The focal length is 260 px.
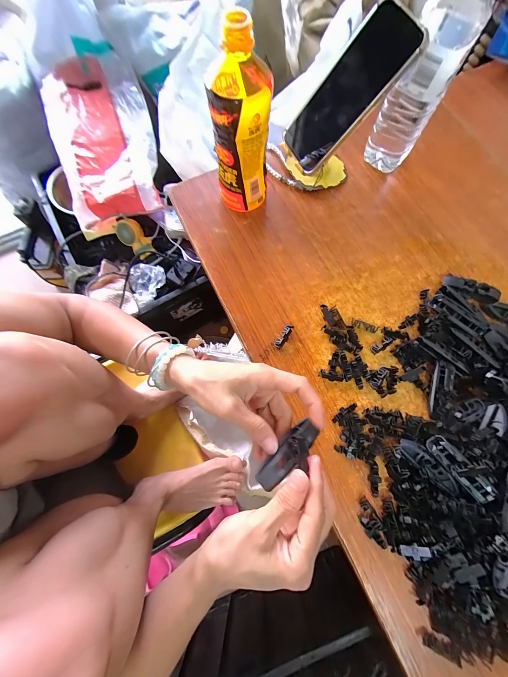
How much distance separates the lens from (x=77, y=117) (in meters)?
0.690

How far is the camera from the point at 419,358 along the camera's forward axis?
13.04 inches

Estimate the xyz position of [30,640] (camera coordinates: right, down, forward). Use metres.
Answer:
(-0.119, 0.162, 0.141)

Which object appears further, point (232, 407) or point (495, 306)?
point (495, 306)

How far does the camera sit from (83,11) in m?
0.658

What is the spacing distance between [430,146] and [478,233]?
17.4cm

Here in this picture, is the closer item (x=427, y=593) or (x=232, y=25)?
(x=232, y=25)

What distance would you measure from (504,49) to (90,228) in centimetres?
94.5

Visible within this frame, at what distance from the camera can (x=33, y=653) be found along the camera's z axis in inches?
5.38

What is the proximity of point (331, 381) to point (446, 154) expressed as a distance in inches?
16.91

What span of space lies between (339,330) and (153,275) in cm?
53.3

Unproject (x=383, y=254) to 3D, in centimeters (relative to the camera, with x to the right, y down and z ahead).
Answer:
(18.8, -12.3, 38.2)

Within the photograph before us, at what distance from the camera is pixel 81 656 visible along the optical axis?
5.75 inches

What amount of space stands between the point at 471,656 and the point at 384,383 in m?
0.264

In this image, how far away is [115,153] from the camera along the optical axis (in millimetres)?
687

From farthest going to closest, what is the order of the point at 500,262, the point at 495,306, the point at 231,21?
the point at 500,262 > the point at 495,306 > the point at 231,21

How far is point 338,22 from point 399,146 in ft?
1.113

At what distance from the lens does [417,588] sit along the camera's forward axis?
269 millimetres

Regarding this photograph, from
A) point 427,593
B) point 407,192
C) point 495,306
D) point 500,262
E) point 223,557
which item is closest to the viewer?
point 223,557

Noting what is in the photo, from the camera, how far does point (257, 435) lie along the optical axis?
9.10 inches

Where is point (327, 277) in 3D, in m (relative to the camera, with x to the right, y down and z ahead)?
(0.105, -0.086, 0.374)

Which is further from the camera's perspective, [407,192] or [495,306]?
[407,192]

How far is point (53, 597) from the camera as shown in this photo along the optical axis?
0.540ft
